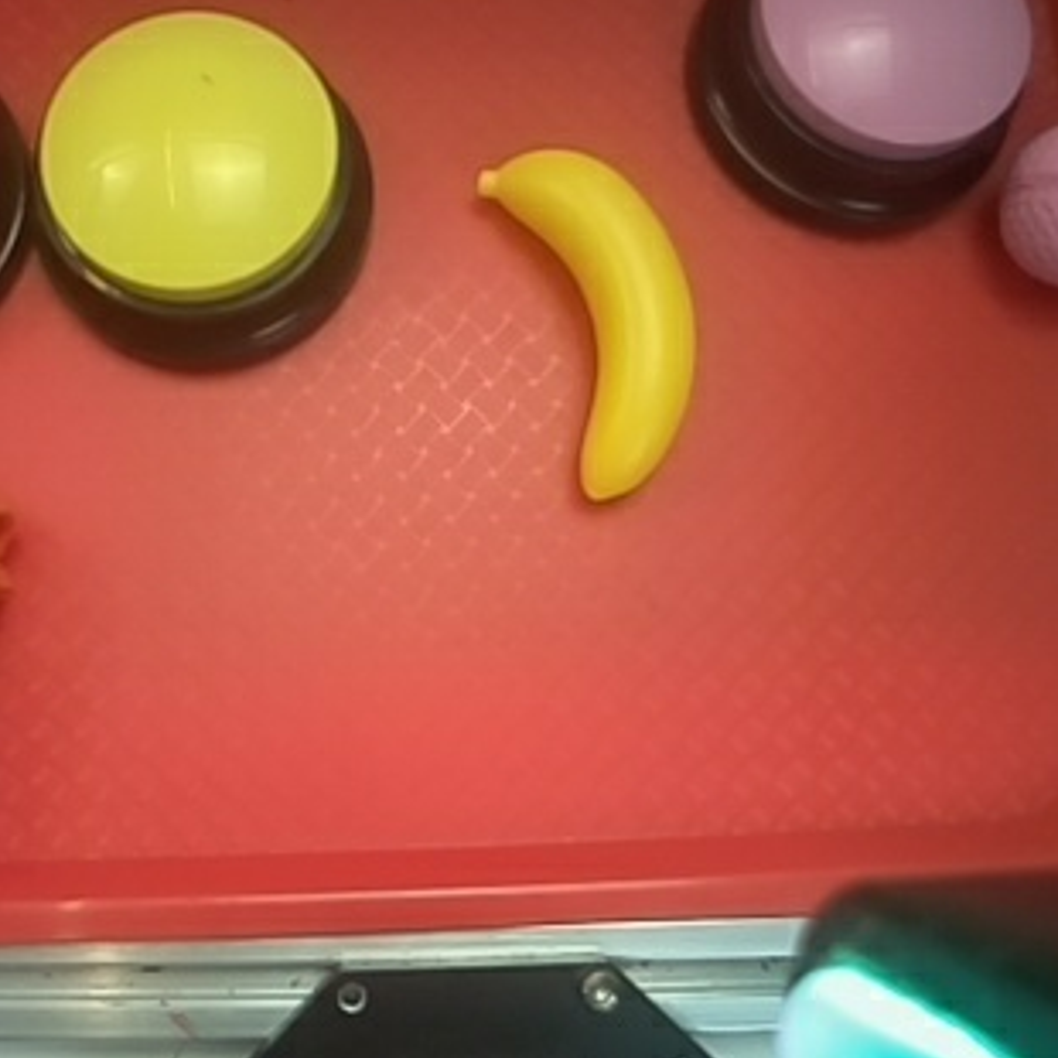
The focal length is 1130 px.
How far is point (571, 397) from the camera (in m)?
0.289
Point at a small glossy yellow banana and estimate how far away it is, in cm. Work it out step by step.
Pixel: (612, 312)
Opposite edges: (553, 150), (661, 463)
Apparent size = sqrt((661 - 553)^2 + (463 - 150)^2) = 331 px
Actual size ≈ 8.1 cm
Distance = focal length * actual size / apparent size = 1130 * 8.1 / 331 = 27.7 cm
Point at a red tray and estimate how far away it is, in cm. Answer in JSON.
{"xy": [366, 745], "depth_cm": 28.5}
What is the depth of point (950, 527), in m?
0.290
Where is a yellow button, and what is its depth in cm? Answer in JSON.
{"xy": [199, 168], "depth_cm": 25.2}
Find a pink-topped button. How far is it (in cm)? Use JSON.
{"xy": [885, 39], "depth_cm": 26.1}
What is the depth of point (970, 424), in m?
0.291
